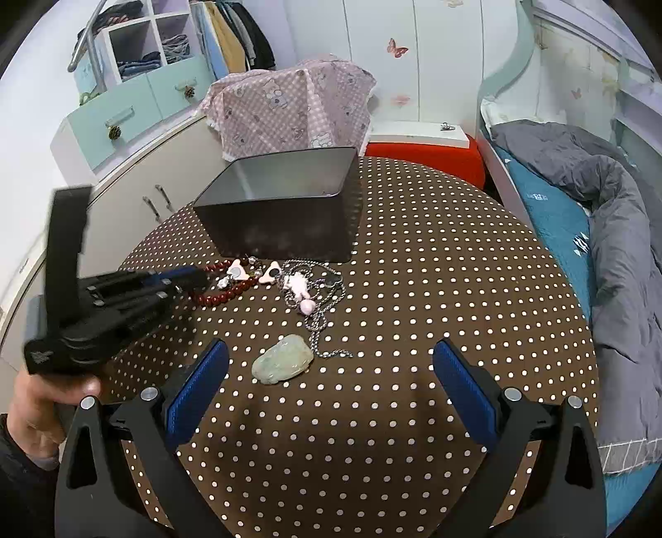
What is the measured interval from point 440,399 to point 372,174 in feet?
0.879

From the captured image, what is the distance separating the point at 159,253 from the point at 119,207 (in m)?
0.548

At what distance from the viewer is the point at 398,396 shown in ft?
0.460

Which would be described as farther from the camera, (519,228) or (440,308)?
(519,228)

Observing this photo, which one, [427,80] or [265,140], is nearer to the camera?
[265,140]

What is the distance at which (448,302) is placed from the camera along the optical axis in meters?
0.177

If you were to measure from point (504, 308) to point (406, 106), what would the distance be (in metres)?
1.562

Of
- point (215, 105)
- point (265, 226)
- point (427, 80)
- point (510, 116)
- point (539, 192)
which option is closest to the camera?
point (265, 226)

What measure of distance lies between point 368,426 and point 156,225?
90.9 cm

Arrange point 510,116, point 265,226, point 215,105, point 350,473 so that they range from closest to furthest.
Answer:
point 350,473
point 265,226
point 215,105
point 510,116

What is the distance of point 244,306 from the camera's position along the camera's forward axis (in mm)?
207

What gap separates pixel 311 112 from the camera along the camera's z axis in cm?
79.1

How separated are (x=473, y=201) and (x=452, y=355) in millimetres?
223

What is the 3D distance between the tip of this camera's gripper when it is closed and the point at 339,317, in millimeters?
57

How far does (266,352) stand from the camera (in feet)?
0.552

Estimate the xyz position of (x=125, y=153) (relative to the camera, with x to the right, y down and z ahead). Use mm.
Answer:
(-727, -417, 625)

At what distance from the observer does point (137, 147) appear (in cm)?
66.7

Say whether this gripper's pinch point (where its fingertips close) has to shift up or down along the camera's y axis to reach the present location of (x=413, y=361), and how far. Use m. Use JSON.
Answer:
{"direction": "down", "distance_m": 0.023}

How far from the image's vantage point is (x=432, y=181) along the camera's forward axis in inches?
11.00

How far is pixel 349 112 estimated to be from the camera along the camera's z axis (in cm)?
107.9

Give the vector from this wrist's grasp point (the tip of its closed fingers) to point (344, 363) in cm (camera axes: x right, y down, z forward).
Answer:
(0.8, 2.5, 3.2)

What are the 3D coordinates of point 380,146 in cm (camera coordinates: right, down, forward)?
(26.8, -65.3, 122.2)

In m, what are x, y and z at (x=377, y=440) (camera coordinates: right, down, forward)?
(0.028, 0.099, 0.124)

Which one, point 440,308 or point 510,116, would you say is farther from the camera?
point 510,116

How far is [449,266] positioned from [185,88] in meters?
1.203

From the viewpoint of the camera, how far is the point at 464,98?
3.659 ft

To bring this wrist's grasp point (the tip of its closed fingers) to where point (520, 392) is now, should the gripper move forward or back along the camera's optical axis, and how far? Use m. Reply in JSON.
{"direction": "back", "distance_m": 0.069}
